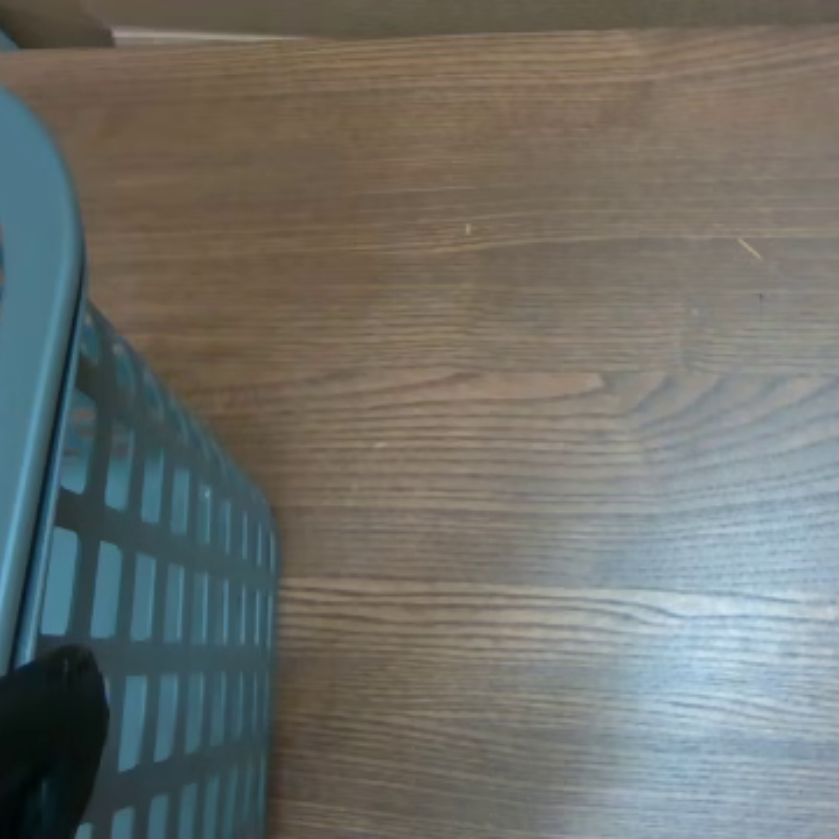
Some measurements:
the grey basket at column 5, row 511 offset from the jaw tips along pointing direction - 5.5 centimeters.
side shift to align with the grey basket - Left by 9.6 centimeters.
